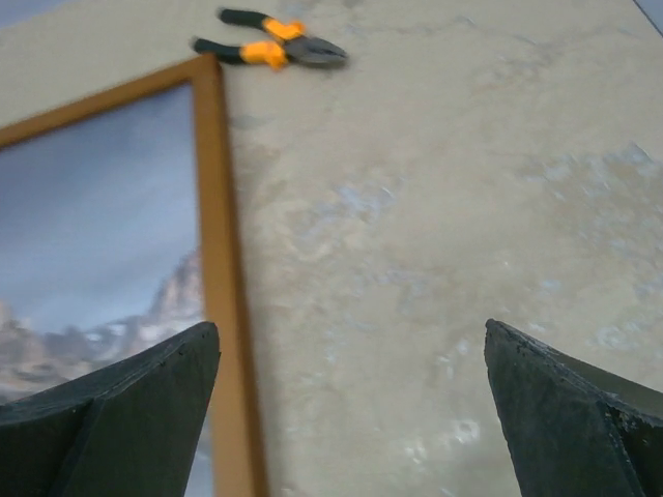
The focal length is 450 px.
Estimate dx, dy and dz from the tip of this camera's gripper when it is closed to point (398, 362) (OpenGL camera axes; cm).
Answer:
(3.0, -3.3, -9.0)

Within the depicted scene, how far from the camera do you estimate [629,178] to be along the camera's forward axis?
0.246m

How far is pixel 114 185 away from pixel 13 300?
0.107 m

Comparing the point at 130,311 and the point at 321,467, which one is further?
the point at 130,311

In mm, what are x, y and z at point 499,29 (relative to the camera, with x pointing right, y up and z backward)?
(123, 160, -322)

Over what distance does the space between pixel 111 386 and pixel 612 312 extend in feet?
0.741

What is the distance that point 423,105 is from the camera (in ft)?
1.017

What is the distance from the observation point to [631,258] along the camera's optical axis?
22.7 cm

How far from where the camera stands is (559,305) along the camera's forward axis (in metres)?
0.227

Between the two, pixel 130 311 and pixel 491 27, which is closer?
pixel 130 311

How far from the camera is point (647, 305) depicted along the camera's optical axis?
21.5 cm

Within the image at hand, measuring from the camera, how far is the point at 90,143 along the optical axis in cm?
38.2

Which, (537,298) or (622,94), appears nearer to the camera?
(537,298)

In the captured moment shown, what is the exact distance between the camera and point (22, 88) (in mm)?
453

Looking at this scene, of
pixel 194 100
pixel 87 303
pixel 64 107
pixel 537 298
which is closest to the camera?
pixel 537 298

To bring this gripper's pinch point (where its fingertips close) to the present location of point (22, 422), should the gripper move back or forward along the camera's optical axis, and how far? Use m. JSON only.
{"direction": "back", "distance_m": 0.082}

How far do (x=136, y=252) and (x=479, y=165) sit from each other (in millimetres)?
238

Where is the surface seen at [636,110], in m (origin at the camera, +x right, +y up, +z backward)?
(0.187, 0.085, -0.264)

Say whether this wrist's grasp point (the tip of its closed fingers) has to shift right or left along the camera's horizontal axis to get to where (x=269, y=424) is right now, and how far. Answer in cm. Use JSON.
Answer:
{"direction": "left", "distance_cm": 3.9}

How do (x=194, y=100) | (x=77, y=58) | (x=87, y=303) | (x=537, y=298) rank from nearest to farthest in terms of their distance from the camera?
(x=537, y=298) < (x=87, y=303) < (x=194, y=100) < (x=77, y=58)

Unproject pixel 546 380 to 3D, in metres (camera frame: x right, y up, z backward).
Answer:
(0.048, -0.030, -0.098)

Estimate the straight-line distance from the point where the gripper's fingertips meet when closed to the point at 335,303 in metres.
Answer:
0.114

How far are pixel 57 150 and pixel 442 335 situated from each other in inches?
13.89

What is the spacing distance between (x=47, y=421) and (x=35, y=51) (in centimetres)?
53.8

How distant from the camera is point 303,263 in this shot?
0.918ft

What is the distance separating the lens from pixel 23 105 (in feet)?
1.441

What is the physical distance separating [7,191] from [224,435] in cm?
29.8
